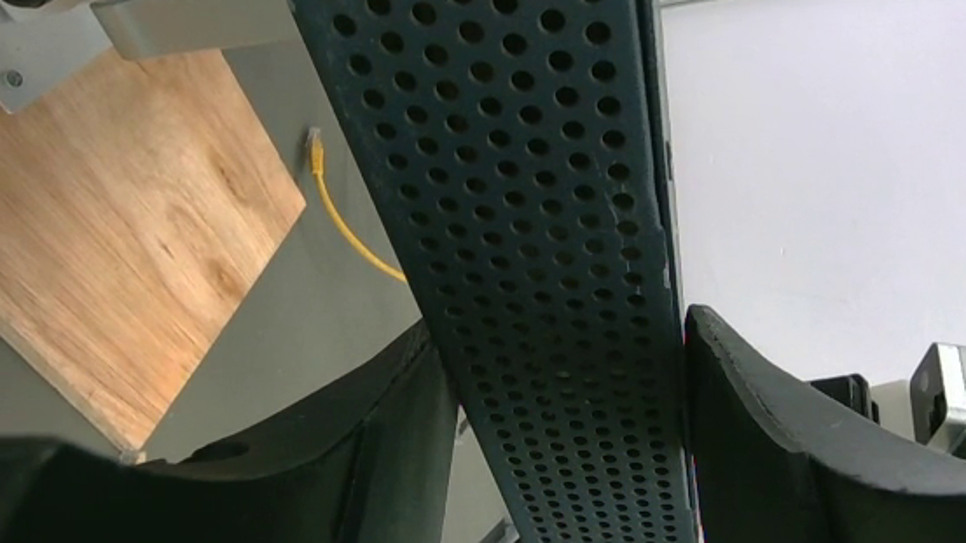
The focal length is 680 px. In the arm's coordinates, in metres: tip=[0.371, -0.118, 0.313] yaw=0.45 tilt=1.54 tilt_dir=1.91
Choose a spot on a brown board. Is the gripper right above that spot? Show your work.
Brown board: pixel (151, 198)
Going straight down, the gripper lands: left of the picture
Gap right in the picture ≈ 0.098 m
Gap up in the picture ≈ 0.163 m
Picture right, in the arm's axes = (cos(yaw), sin(yaw)) = (cos(0.45), sin(0.45)) = (0.900, 0.435)
Picture up, in the arm's axes = (-sin(yaw), cos(yaw)) = (-0.435, 0.900)
Move = gap right × picture right + gap up × picture up = 0.098 × (0.900, 0.435) + 0.163 × (-0.435, 0.900) = (0.017, 0.189) m
New position = tip + move = (0.371, -0.118) + (0.017, 0.189) = (0.388, 0.071) m
Length of the move = √(0.017² + 0.189²) = 0.190 m
Lined up (within 0.02 m)? 0.190 ≥ 0.02, so no
